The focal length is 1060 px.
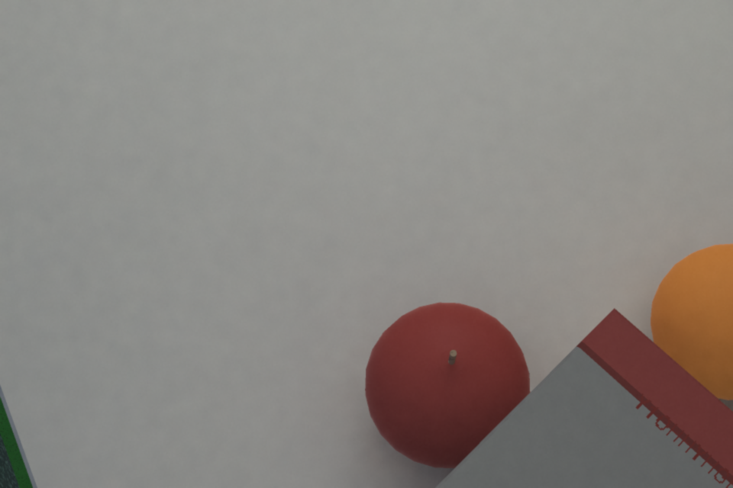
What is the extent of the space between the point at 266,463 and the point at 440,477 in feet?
0.239

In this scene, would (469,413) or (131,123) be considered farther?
(131,123)

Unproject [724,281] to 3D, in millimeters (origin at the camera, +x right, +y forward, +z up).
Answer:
(138, 410, -15)

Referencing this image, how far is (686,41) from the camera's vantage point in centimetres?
52.4

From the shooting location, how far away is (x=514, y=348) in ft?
1.340

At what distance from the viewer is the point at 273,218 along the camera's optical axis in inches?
19.17

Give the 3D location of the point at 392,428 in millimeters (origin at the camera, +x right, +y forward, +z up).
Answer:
(10, 404, -70)

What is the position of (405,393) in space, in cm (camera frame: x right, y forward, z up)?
(1.5, 39.6, -5.6)

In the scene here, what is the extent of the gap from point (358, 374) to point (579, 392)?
234 mm

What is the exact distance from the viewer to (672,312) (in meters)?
0.419

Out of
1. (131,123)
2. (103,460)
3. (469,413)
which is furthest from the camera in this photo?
(131,123)

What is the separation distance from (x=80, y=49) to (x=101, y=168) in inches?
2.74

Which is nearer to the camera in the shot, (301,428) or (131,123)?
(301,428)

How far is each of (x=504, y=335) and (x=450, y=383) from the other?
0.033 metres

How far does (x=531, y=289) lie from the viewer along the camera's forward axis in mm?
471

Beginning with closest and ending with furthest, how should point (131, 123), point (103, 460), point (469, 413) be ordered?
point (469, 413) < point (103, 460) < point (131, 123)

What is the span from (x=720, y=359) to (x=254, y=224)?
0.689 ft

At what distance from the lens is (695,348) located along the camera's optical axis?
411 mm

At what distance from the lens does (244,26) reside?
0.530 metres

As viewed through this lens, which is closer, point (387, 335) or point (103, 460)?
point (387, 335)

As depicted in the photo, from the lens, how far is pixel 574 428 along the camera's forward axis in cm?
22.6

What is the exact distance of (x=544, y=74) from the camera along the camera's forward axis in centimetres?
51.7
